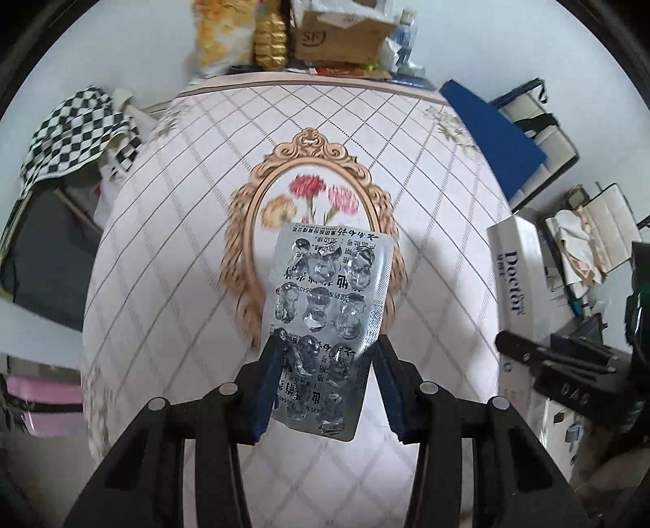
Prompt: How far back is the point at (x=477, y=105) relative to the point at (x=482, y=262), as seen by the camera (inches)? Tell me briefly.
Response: 12.4 inches more distance.

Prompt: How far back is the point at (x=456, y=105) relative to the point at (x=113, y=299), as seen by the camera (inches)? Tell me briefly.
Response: 19.1 inches more distance.

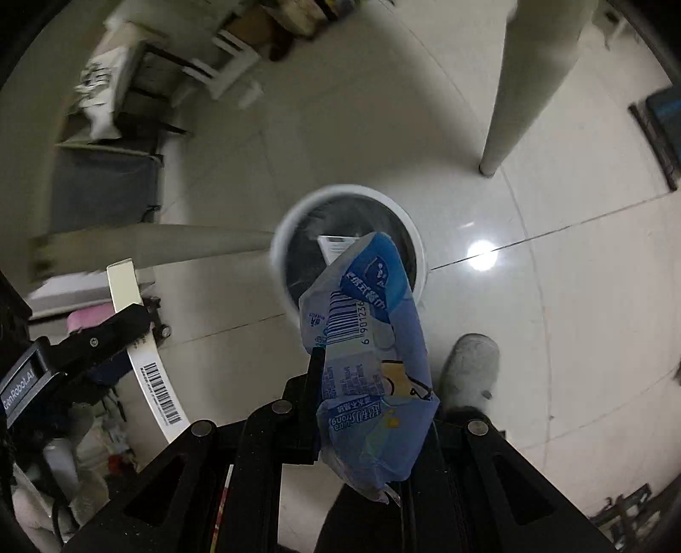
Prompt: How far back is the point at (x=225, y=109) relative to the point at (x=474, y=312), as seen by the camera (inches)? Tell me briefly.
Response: 8.2 inches more distance.

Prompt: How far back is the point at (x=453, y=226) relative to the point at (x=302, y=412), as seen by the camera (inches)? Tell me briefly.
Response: 18.6 inches more distance.

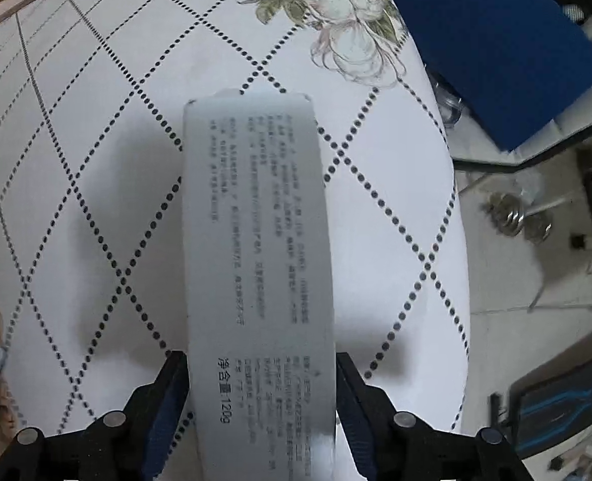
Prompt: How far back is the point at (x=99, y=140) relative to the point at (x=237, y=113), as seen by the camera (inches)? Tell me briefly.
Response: 1.7 inches more distance.

